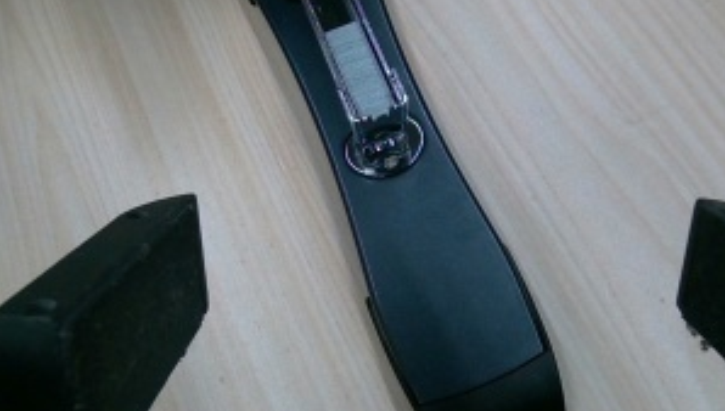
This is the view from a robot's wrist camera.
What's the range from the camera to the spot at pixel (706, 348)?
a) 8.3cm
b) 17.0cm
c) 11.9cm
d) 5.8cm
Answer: b) 17.0cm
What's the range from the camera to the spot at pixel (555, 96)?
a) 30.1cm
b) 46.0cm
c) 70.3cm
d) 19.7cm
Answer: d) 19.7cm
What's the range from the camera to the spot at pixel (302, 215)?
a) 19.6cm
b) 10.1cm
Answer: a) 19.6cm
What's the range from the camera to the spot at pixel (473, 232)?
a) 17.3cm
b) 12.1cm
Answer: a) 17.3cm
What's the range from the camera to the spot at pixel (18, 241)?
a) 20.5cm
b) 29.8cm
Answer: a) 20.5cm
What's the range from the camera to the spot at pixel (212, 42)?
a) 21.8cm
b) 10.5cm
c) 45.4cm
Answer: a) 21.8cm
